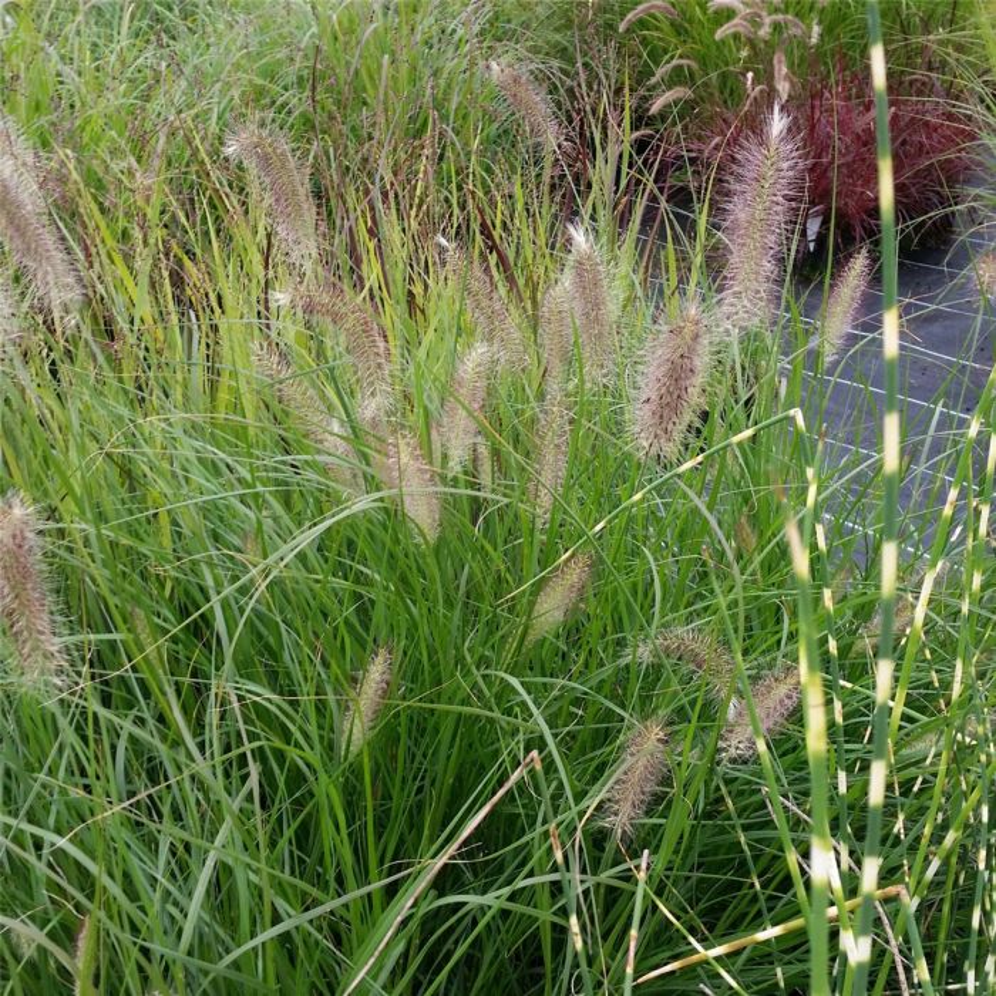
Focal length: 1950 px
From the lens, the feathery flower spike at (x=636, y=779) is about 113.4 cm away.
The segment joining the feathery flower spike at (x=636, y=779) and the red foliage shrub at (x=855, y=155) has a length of 201.3 cm.
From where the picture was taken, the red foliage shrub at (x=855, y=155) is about 296.9 cm away.
